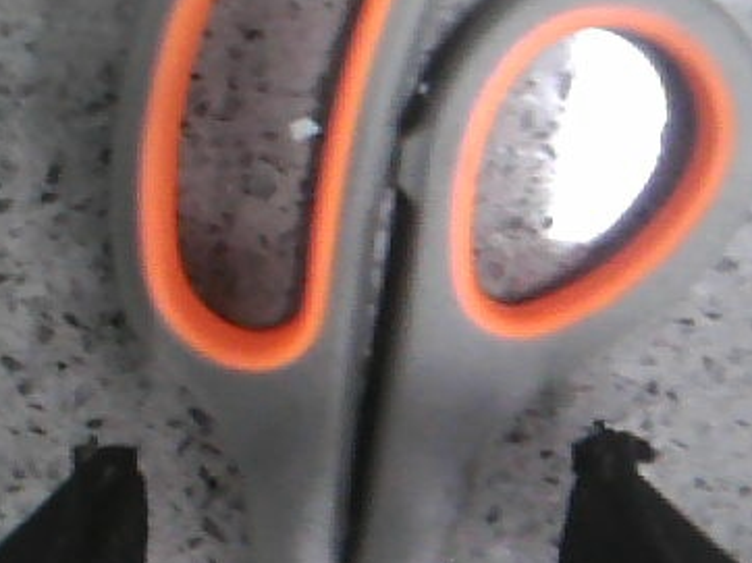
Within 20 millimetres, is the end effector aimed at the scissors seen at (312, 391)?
yes

